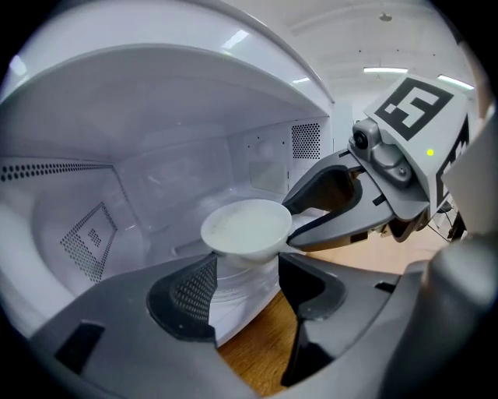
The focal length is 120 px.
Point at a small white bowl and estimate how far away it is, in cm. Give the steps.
Pixel: (245, 227)
Edge pixels: (204, 242), (292, 224)
Apparent size = √((292 − 204)² + (242 − 224)²) = 90 px
Physical size ≈ 8.3 cm
Distance from the camera = focal length × physical size / apparent size = 120 × 8.3 / 90 = 11.1 cm
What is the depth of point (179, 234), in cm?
20.7
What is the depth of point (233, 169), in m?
0.341
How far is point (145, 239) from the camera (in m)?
0.185
